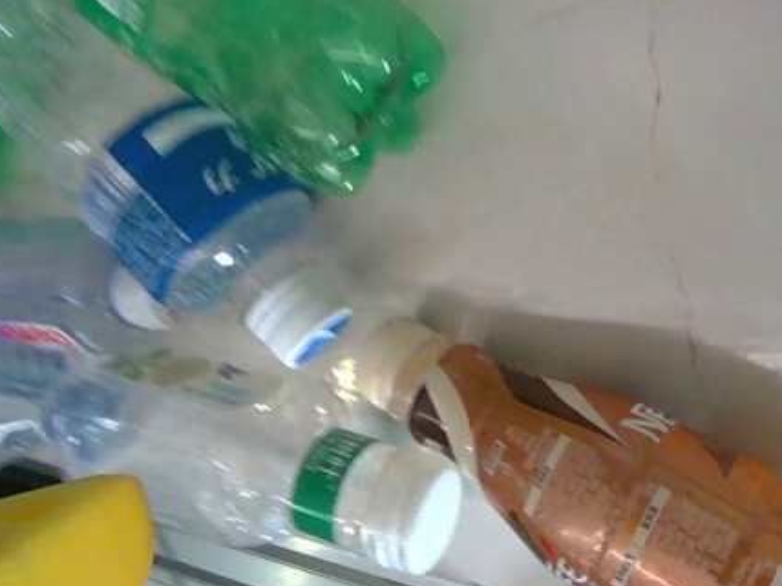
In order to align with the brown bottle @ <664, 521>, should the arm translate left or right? Right.
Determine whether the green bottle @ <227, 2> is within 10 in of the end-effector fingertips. yep
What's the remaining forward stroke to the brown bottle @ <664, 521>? 7 cm in the pointing direction.
